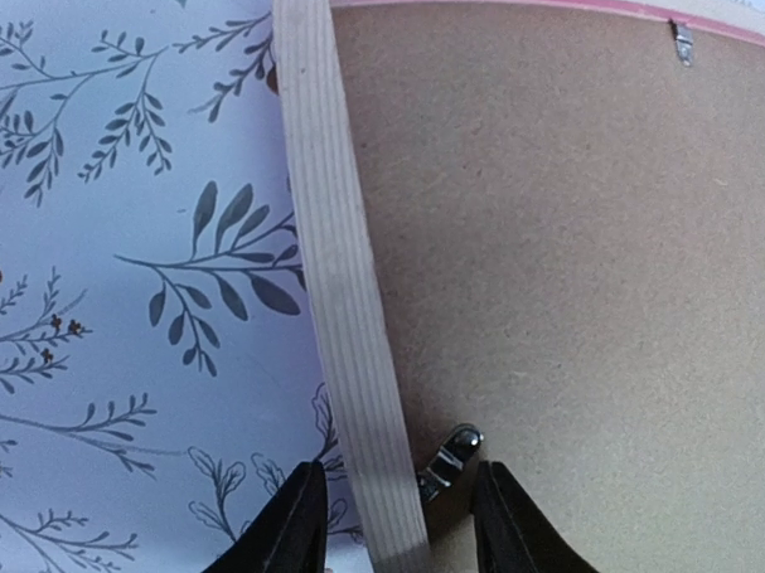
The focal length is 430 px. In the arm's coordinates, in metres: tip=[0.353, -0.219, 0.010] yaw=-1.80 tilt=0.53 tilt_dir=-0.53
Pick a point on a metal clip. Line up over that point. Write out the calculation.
Metal clip: pixel (466, 437)
Going straight down, the gripper lands at: (400, 482)
Error right in the picture ~ 0.016 m
Error up in the picture ~ 0.010 m
Picture right, in the arm's axes = (cos(yaw), sin(yaw)) = (cos(-1.80), sin(-1.80)) = (-0.227, -0.974)
Picture up, in the arm's axes = (-sin(yaw), cos(yaw)) = (0.974, -0.227)
Move = error right * picture right + error up * picture up = 0.016 * (-0.227, -0.974) + 0.010 * (0.974, -0.227) = (0.006, -0.018) m
New position = tip + move = (0.353, -0.219) + (0.006, -0.018) = (0.359, -0.237) m
Distance to move = sqrt(0.006**2 + (-0.018)**2) = 0.019 m
Lined up before moving (within 0.02 m)? 0.019 < 0.02, so yes
